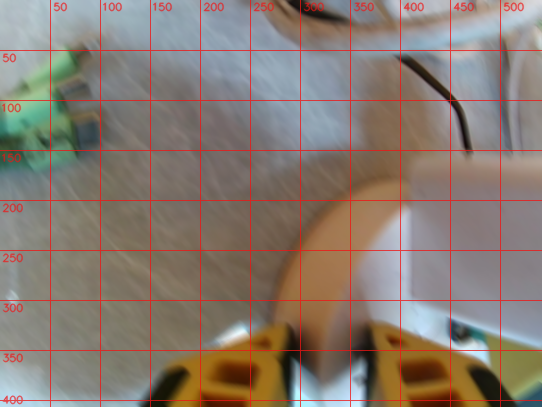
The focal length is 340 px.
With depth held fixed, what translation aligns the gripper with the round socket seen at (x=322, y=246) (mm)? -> 7 mm to the right and 18 mm up
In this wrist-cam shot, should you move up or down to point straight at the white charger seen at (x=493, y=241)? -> up
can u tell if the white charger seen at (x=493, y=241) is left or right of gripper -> right
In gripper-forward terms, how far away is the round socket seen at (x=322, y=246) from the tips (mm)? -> about 13 mm
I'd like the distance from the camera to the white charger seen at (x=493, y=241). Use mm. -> about 74 mm
